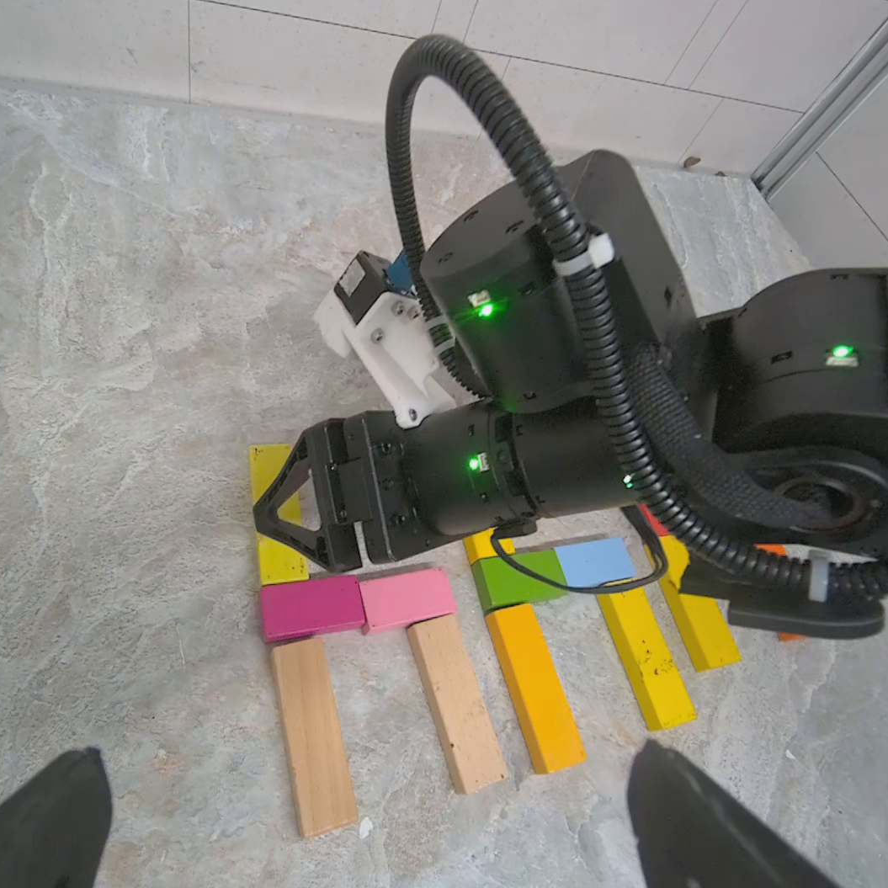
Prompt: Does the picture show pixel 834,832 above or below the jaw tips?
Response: below

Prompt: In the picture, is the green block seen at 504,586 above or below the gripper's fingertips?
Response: above

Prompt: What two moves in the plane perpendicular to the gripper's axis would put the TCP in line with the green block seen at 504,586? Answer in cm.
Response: right by 8.8 cm, down by 15.6 cm

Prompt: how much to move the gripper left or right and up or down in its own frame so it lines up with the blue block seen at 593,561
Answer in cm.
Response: right by 15.7 cm, down by 15.9 cm

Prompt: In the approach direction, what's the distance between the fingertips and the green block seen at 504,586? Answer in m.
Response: around 0.230 m

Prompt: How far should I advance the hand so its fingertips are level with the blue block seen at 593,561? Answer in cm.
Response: around 25.8 cm

